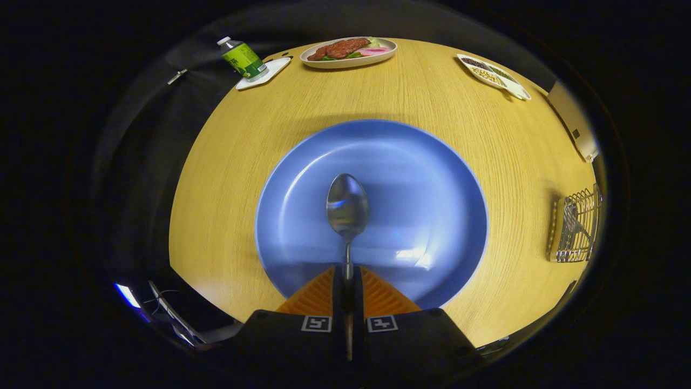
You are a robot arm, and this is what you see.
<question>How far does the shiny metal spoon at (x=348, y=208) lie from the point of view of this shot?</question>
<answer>14.6 centimeters</answer>
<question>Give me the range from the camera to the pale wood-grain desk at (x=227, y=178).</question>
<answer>22.5 centimeters</answer>
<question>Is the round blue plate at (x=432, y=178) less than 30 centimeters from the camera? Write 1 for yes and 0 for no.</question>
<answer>1</answer>
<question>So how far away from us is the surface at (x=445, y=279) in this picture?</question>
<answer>12.7 centimeters</answer>
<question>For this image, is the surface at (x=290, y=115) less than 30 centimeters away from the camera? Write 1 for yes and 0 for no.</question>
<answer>1</answer>
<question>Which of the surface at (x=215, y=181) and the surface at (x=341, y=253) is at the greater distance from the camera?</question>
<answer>the surface at (x=215, y=181)</answer>
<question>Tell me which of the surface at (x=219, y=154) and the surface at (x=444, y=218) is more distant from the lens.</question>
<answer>the surface at (x=219, y=154)</answer>
